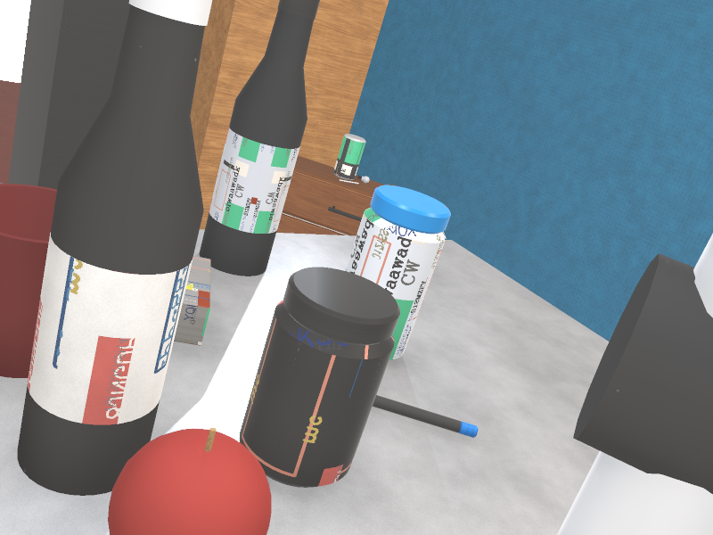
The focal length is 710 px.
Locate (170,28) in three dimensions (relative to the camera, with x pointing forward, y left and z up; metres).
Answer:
(0.264, 0.070, 0.090)

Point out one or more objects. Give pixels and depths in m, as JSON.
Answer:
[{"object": "jar", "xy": [319, 375], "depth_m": 0.342}, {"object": "bottle", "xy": [261, 149], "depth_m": 0.557}]

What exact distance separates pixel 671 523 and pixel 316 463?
17.9cm

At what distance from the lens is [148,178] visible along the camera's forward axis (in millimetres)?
277

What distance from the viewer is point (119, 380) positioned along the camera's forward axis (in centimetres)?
30.5

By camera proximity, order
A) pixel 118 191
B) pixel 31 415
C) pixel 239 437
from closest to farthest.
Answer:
pixel 118 191
pixel 31 415
pixel 239 437

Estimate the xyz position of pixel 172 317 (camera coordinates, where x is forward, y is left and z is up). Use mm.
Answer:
(313, 82, -22)

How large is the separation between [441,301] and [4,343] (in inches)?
16.10

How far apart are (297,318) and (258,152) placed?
0.815 ft

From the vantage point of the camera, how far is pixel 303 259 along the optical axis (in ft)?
2.213

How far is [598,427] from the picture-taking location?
233 millimetres

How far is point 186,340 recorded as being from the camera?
18.55 inches

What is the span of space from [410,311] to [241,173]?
17.7cm

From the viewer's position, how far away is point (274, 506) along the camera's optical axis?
356 mm

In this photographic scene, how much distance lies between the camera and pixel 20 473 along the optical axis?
0.326 m

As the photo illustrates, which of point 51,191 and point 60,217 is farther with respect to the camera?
point 51,191

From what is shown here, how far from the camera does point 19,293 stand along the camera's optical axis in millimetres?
360

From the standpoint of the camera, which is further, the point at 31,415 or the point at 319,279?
the point at 319,279
